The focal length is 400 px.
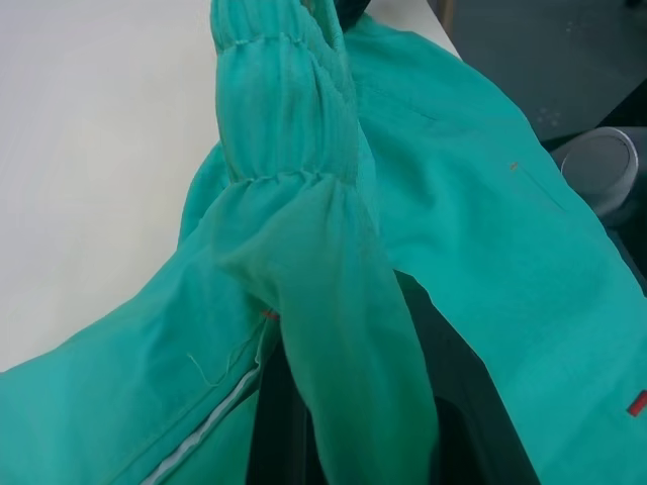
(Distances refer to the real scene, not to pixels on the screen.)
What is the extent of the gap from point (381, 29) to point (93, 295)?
0.21 m

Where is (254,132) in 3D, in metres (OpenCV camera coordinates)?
(-0.012, -0.020, 0.069)

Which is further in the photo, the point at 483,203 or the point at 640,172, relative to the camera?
the point at 640,172

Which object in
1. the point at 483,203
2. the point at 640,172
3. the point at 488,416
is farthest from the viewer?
the point at 640,172

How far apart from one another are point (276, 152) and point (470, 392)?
5.0 cm

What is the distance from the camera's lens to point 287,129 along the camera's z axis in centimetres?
6.9

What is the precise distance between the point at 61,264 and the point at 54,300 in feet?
0.07

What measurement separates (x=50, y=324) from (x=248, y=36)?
0.617 feet

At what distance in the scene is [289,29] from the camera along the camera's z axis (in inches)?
2.78

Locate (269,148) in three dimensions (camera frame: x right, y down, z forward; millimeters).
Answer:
(-9, -17, 69)

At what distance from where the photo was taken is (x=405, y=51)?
214 mm

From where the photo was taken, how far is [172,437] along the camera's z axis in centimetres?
9.2

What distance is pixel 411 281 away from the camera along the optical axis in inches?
2.72

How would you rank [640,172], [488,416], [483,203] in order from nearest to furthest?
[488,416] < [483,203] < [640,172]

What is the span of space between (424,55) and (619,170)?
9.52 inches

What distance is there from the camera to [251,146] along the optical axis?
0.07 meters

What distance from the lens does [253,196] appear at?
2.69 inches

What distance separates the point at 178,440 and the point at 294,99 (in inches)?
3.10

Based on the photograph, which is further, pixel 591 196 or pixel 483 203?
pixel 591 196

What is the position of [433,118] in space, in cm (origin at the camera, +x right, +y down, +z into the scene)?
(5.1, -5.9, 18.2)

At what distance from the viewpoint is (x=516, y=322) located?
11.8 centimetres

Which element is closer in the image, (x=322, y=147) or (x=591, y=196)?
(x=322, y=147)

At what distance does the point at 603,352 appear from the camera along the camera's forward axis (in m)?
0.12
